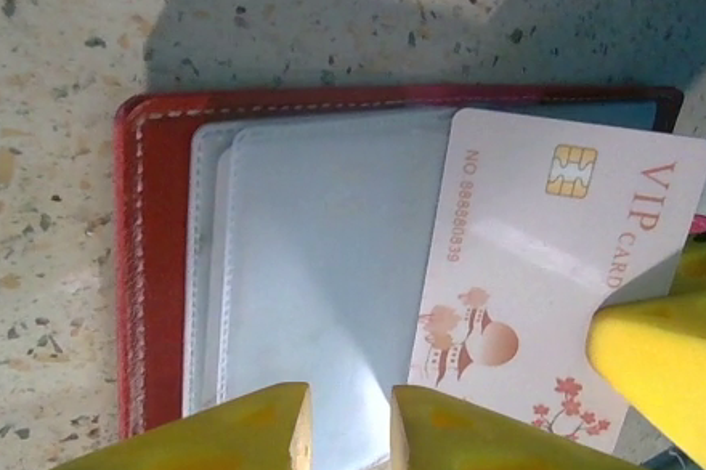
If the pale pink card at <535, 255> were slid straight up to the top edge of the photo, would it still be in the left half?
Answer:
no
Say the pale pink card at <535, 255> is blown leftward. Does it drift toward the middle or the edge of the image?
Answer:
the middle
